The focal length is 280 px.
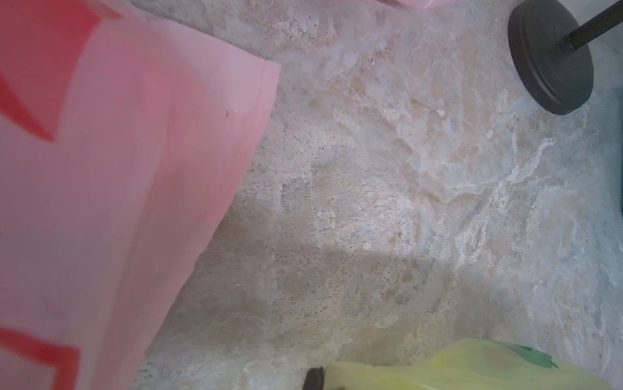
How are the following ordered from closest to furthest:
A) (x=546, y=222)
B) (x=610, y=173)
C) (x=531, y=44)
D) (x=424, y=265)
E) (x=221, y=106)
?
(x=221, y=106)
(x=424, y=265)
(x=546, y=222)
(x=531, y=44)
(x=610, y=173)

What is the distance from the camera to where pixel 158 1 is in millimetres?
156

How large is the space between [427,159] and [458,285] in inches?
3.36

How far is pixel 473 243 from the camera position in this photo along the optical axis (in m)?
0.198

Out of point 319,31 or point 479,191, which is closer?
point 319,31

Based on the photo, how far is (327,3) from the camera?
19.6cm

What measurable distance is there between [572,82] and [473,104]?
131 mm

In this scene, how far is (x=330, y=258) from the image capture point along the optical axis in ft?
0.517

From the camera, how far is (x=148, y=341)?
121 mm

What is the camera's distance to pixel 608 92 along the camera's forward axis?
0.318 metres

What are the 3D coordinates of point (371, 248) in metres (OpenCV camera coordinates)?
(0.037, 0.031, 0.168)

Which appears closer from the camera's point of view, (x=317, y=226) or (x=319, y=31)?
(x=317, y=226)

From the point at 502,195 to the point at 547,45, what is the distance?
0.515 feet

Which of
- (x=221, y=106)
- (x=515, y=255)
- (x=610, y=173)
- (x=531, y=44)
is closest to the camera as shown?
(x=221, y=106)

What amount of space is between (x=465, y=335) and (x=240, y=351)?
14.7 centimetres

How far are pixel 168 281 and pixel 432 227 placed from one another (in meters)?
0.161

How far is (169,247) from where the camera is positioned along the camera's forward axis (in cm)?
13.3

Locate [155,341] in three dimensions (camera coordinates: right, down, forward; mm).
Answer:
(-68, 60, 122)

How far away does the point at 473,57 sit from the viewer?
0.792 feet

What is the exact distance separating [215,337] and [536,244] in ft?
0.830

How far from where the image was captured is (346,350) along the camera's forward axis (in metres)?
0.149

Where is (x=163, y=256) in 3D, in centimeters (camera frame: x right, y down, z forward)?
(-6.8, 2.7, 13.1)

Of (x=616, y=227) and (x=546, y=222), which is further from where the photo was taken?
(x=616, y=227)
